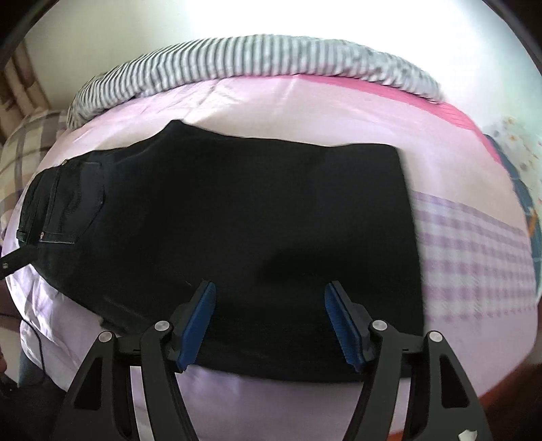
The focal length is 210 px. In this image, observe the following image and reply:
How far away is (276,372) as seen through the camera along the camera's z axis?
109 millimetres

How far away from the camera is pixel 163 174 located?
0.615 feet

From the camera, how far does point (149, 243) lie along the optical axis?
15.5 cm

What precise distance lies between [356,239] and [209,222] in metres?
0.111

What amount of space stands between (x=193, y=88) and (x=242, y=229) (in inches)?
14.43

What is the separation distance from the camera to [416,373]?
52mm

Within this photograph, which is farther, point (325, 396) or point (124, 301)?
point (124, 301)

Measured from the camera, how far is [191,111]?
282 millimetres

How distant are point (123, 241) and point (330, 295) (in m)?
0.176

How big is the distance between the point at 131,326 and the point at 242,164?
16.8cm

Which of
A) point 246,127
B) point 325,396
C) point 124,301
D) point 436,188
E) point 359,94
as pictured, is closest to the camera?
point 325,396

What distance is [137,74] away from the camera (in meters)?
0.292

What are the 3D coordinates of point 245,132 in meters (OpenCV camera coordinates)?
(-0.031, -0.118, 0.237)

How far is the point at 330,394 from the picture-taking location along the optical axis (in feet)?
0.338

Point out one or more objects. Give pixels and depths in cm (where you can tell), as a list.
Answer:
- checked pillow (24, 146)
- pink bed sheet (305, 102): 27.5 cm
- grey striped blanket (254, 58): 30.0 cm

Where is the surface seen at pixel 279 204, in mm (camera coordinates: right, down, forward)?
(7, -18, 160)

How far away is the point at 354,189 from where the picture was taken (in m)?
0.164

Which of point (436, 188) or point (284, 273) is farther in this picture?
point (436, 188)
